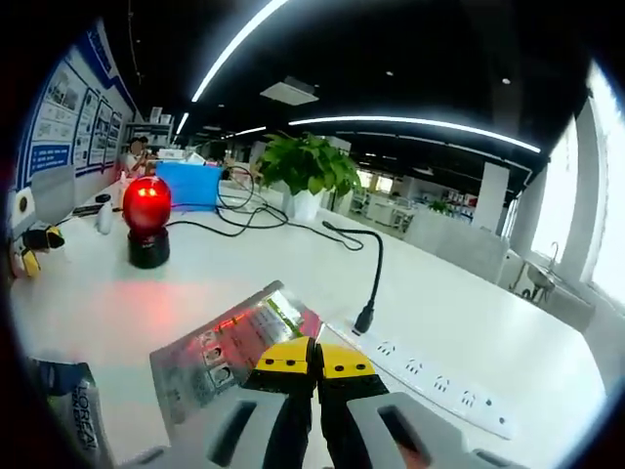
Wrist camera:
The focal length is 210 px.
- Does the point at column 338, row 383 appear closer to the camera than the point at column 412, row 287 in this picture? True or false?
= True.
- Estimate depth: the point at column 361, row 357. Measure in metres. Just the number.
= 0.085
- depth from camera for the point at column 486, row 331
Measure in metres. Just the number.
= 0.263
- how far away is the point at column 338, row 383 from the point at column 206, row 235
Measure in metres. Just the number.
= 0.440
